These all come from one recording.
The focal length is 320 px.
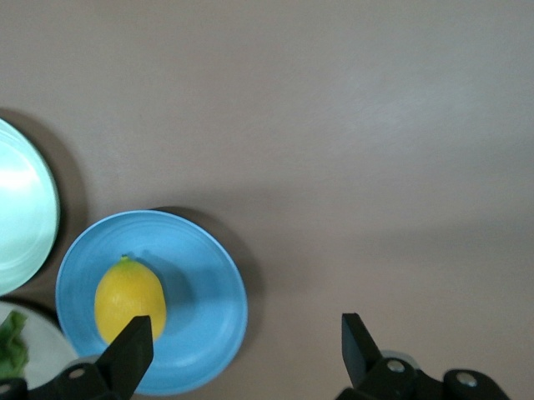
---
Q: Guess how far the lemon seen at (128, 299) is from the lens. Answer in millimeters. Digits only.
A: 293
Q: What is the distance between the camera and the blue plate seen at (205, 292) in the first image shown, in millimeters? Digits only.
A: 333
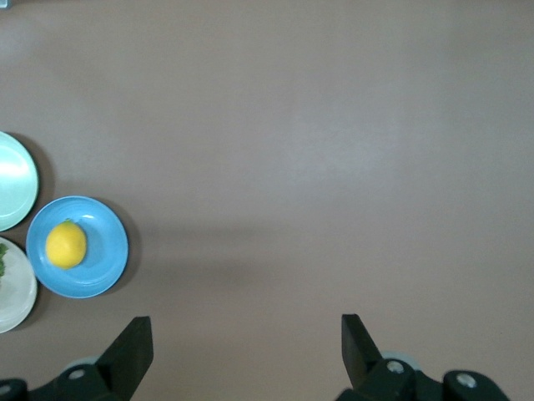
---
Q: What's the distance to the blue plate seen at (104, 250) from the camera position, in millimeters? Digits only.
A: 627
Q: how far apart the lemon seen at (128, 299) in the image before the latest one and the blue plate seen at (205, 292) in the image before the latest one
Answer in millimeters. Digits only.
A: 74
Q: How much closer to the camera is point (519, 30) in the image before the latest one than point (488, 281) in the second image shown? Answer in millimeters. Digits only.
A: 318
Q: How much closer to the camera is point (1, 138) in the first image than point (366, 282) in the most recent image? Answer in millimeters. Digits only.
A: 304
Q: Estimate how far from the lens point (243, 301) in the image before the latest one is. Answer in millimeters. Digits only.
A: 318
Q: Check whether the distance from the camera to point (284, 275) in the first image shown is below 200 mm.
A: No
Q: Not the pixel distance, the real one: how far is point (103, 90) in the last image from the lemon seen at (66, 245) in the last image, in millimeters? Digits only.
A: 298
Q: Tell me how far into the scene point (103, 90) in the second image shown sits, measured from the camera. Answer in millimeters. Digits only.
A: 610
